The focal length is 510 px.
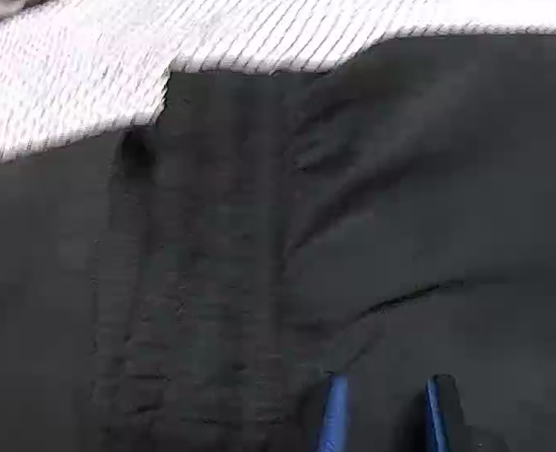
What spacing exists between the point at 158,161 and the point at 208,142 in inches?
0.73

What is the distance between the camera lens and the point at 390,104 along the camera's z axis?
18.4 cm

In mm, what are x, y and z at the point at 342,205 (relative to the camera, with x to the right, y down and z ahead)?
(20, -7, 159)

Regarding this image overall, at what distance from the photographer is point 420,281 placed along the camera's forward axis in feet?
0.465

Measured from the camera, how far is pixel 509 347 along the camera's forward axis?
129mm

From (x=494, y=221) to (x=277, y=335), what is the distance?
0.081 m

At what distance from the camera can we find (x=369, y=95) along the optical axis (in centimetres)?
18.8

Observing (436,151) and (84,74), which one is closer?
(436,151)

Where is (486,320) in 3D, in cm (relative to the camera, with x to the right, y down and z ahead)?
(6.0, 2.7, 13.4)

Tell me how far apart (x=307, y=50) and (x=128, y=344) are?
0.708 feet

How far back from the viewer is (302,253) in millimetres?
151

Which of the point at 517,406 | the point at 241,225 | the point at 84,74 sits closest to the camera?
the point at 517,406

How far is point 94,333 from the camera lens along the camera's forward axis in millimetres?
147

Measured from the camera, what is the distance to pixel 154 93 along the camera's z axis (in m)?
0.273

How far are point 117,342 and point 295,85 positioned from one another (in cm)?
11.3

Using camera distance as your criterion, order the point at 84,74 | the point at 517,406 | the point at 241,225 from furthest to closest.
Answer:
the point at 84,74 > the point at 241,225 > the point at 517,406

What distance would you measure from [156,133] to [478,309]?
0.125 meters

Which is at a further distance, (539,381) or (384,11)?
(384,11)

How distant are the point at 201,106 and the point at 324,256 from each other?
3.02 inches

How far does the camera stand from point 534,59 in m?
0.221

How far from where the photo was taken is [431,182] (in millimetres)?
164

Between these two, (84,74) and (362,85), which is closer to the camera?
(362,85)

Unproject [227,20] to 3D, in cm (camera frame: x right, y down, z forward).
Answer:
(-4.0, -14.3, 33.2)
